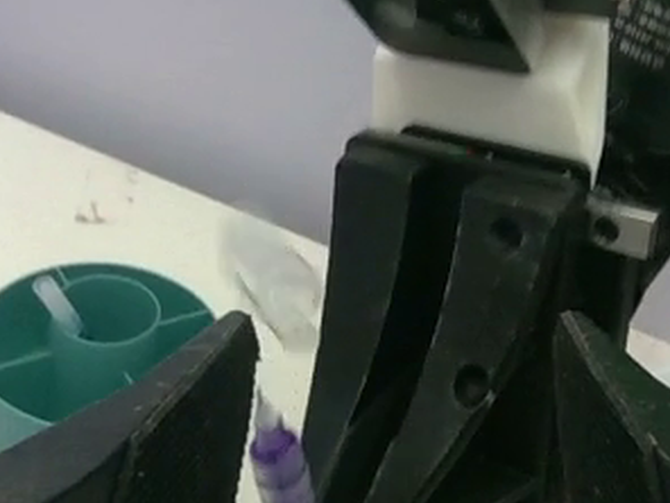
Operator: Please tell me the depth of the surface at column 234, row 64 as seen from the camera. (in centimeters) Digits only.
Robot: 85.8
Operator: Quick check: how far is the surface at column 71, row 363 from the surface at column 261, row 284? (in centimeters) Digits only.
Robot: 27.9
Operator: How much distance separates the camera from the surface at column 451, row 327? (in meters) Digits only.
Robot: 0.189
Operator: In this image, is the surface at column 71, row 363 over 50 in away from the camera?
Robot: No
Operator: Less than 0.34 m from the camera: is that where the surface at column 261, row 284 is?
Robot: No
